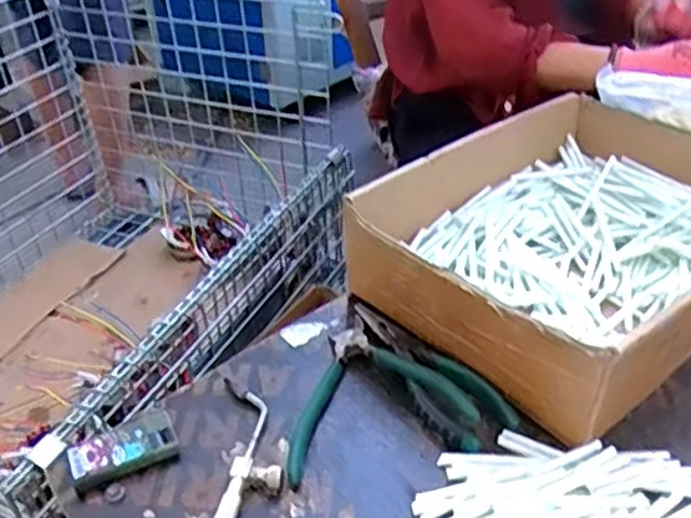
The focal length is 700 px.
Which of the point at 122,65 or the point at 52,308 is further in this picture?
the point at 122,65

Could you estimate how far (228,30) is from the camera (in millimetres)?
1200

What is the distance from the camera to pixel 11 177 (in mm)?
1392

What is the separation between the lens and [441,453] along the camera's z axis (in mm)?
457

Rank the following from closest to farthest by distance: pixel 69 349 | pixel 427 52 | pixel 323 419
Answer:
1. pixel 323 419
2. pixel 427 52
3. pixel 69 349

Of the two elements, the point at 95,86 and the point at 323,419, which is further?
the point at 95,86

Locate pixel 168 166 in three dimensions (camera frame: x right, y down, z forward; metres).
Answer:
(-0.369, -0.193, 1.468)

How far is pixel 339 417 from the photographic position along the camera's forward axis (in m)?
0.487

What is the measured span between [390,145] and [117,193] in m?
0.692

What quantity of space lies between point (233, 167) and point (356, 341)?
0.905 m

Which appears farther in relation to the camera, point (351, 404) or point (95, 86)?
point (95, 86)

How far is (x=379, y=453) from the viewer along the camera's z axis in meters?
0.462

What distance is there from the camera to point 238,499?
0.427m

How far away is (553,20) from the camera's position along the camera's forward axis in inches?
39.82

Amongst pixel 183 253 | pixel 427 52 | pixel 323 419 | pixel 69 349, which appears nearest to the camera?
pixel 323 419

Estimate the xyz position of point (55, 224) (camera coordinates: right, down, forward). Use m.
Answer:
(-0.599, -0.071, 1.453)

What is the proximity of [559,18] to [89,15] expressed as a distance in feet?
2.788

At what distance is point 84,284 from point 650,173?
3.388 feet

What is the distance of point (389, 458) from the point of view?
458mm

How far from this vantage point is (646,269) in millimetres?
598

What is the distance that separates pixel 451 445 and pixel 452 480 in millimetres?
25

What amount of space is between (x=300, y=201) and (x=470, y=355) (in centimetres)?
66.8

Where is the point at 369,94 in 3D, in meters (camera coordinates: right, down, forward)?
(0.040, -0.276, 1.178)
